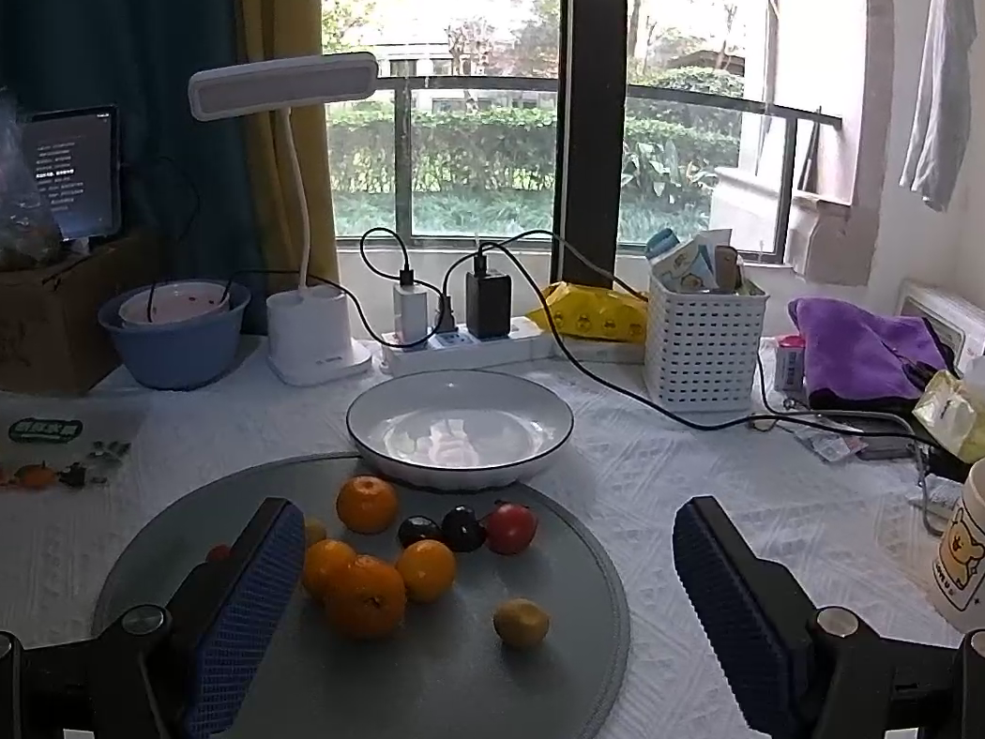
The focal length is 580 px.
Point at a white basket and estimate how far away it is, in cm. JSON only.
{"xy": [703, 337], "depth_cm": 48.7}
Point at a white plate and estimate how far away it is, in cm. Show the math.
Pixel: (468, 429)
Edges: (348, 430), (571, 430)
Size in the image = 571 − 348 = 223 px
Real size ≈ 17.3 cm
Distance = focal length × real size / size in the image = 580 × 17.3 / 223 = 45.0 cm
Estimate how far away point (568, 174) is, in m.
0.656
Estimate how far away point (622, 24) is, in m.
0.576
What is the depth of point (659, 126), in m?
2.140
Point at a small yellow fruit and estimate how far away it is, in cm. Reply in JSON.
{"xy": [521, 620], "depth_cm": 26.7}
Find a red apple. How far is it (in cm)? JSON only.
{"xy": [509, 522], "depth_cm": 33.6}
